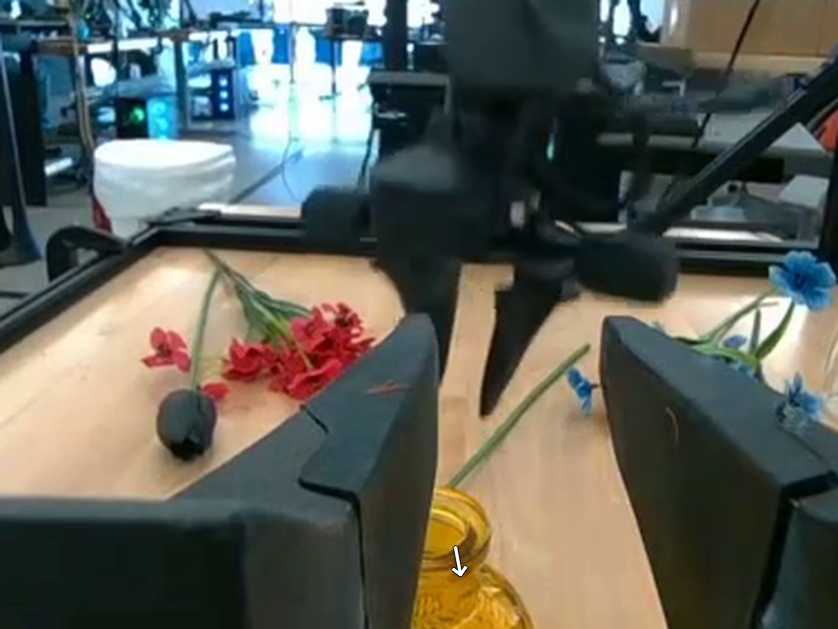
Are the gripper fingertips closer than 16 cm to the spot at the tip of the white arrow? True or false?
True
